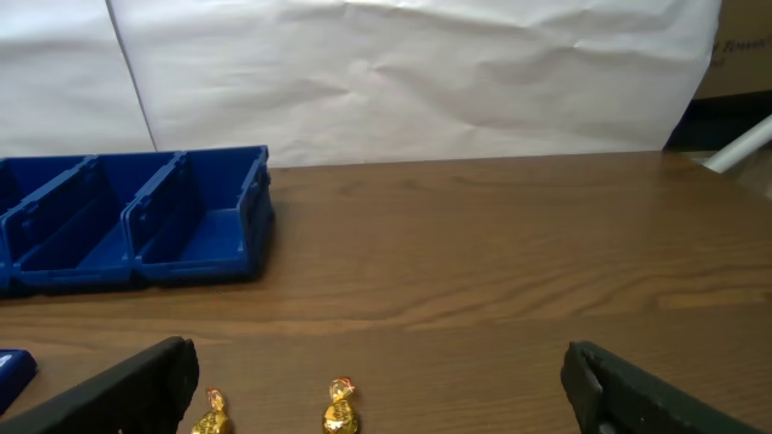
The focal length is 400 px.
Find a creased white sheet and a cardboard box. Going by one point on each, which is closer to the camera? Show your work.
Creased white sheet: at (357, 80), depth ≈ 54.9 cm
Cardboard box: at (738, 74), depth ≈ 61.6 cm
Comparison: 54.9 < 61.6
Closer: creased white sheet
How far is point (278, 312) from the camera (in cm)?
34.3
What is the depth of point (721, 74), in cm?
61.4
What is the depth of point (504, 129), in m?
0.606
